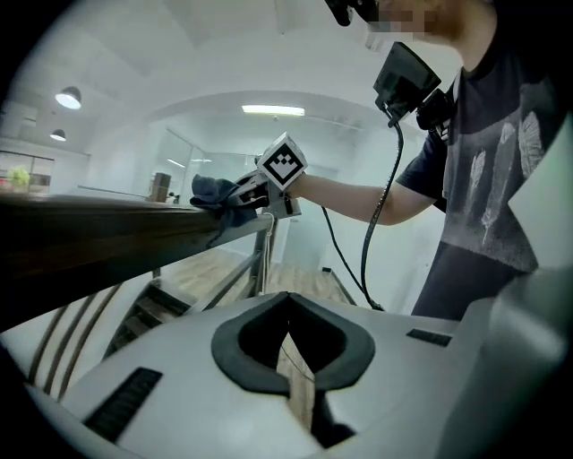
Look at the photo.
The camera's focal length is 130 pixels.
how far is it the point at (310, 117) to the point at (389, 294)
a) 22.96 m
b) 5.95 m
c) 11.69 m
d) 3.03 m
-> d)
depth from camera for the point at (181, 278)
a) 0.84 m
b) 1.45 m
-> b)
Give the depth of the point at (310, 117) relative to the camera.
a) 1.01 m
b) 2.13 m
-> b)
